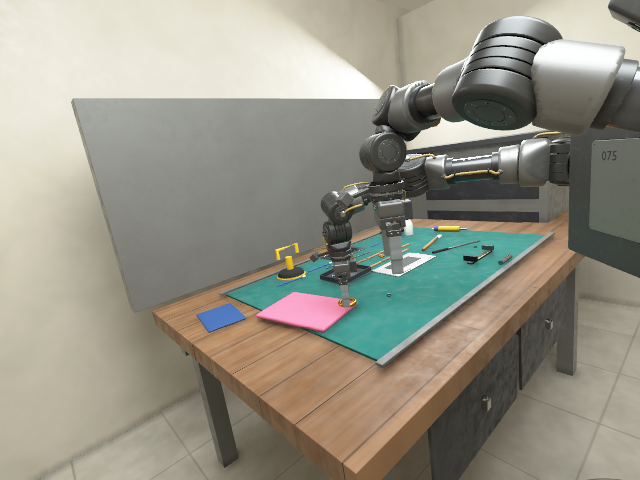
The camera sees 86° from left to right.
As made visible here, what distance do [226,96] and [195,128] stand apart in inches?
25.96

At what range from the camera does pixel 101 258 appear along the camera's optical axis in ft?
5.475

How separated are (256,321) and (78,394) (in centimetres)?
117.9

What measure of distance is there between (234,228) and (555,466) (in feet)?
5.248

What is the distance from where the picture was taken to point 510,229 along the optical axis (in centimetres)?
175.9

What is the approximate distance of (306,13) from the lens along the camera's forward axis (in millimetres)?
2349

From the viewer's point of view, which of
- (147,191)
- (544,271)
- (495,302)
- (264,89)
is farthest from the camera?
(264,89)

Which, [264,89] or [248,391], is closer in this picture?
[248,391]

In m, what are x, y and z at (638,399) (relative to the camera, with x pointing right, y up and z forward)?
(1.408, -0.705, 1.523)

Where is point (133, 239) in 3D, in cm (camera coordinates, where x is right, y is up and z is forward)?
(-73.0, 0.2, 134.8)

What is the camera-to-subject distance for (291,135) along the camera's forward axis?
5.910 ft

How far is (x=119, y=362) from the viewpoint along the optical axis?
175.6 centimetres

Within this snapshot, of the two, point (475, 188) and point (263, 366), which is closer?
point (263, 366)

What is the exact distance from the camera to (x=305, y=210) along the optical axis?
1.902 meters

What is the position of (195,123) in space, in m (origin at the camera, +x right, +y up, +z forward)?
(-0.531, 0.497, 1.470)

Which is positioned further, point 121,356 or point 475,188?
point 475,188

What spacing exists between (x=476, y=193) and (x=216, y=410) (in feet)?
5.988

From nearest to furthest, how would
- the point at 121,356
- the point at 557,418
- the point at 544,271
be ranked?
the point at 544,271
the point at 557,418
the point at 121,356

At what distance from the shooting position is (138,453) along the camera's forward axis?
1.637 m

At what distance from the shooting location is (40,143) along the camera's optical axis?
148.7 cm

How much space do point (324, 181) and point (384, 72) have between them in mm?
1532

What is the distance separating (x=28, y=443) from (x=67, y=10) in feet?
6.322

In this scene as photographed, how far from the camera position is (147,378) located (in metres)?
1.852
